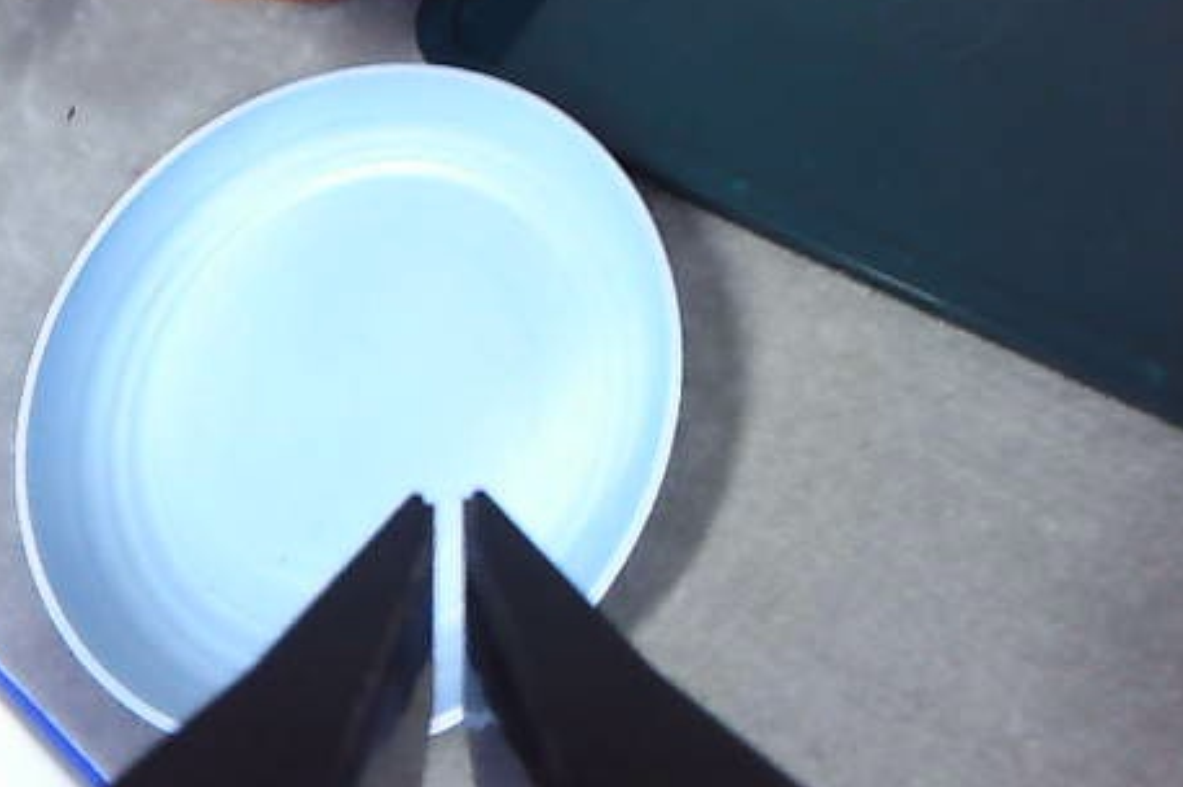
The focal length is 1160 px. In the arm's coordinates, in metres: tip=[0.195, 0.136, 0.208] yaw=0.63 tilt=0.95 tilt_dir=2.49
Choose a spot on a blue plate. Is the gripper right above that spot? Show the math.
Blue plate: pixel (384, 288)
Spot straight below the gripper: (733, 742)
Error right in the image ≈ -0.088 m
Error up in the image ≈ 0.130 m
Image right, in the arm's axes = (cos(yaw), sin(yaw)) = (cos(0.63), sin(0.63)) = (0.808, 0.589)
Image up, in the arm's axes = (-sin(yaw), cos(yaw)) = (-0.589, 0.808)
Move = error right * image right + error up * image up = -0.088 * (0.808, 0.589) + 0.130 * (-0.589, 0.808) = (-0.148, 0.053) m
Goal = tip + move = (0.195, 0.136) + (-0.148, 0.053) = (0.047, 0.189) m
Distance to move = sqrt((-0.148)^2 + 0.053^2) = 0.157 m
Lined up (within 0.02 m)? 0.157 >= 0.02, so no
